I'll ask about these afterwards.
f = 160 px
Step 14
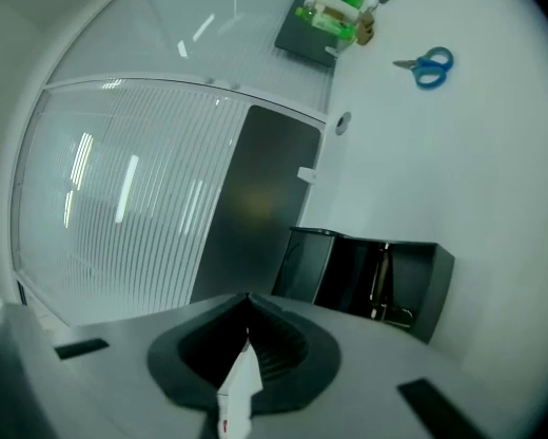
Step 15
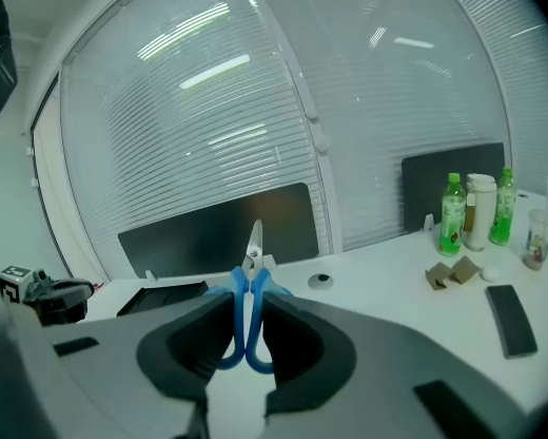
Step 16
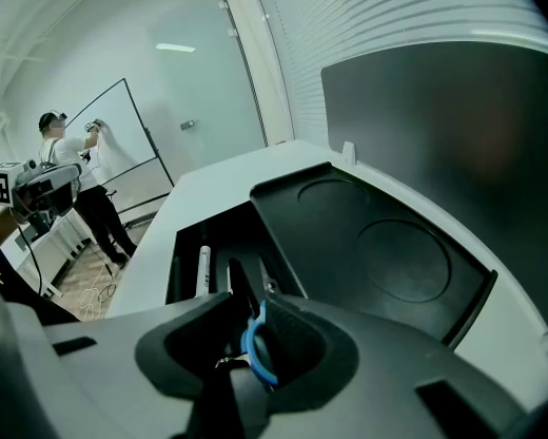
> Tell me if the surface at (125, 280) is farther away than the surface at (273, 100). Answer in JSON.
{"result": false}
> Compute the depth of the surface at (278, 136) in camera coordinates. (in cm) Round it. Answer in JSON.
{"result_cm": 178}
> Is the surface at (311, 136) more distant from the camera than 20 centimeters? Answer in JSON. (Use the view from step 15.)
{"result": true}
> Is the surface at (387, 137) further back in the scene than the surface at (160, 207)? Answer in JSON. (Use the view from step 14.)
{"result": false}
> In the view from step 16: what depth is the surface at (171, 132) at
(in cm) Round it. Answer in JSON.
{"result_cm": 142}
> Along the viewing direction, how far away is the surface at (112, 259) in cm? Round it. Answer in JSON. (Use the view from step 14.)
{"result_cm": 39}
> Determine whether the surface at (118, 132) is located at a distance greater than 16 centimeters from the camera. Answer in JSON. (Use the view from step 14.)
{"result": true}
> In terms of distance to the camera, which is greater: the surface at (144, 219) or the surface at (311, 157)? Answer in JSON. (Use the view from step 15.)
{"result": "surface at (144, 219)"}
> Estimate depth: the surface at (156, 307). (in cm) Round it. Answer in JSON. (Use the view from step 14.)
{"result_cm": 43}
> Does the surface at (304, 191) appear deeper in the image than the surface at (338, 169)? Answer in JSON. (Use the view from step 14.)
{"result": true}
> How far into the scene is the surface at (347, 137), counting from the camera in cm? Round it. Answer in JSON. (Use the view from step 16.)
{"result_cm": 38}
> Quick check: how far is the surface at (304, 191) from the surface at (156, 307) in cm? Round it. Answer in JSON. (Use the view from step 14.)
{"result_cm": 65}
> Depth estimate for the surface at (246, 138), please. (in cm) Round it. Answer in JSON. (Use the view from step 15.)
{"result_cm": 44}
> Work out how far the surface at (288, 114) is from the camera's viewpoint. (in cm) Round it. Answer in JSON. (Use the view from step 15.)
{"result_cm": 41}
